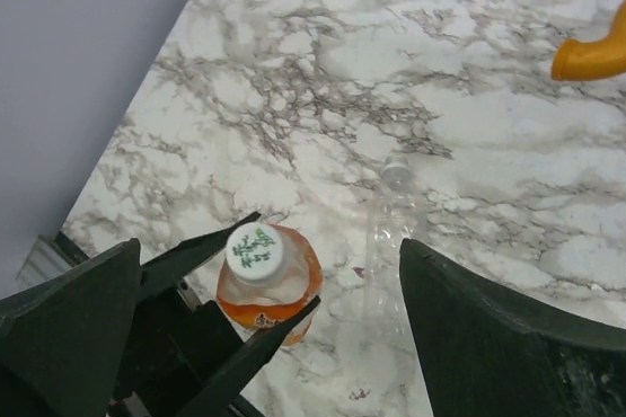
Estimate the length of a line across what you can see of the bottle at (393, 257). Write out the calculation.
Real span: about 21.4 cm
Opposite edges: (388, 342), (401, 155)
Apparent span = sqrt((401 - 388)^2 + (342 - 155)^2) = 187 px
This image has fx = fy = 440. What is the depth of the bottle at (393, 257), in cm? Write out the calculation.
Distance = focal length * real span / apparent span = 440 * 21.4 / 187 = 50.4 cm
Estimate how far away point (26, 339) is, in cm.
8.4
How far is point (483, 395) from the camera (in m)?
0.085
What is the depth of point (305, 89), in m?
0.633
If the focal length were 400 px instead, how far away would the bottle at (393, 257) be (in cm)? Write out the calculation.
Distance = focal length * real span / apparent span = 400 * 21.4 / 187 = 45.8 cm
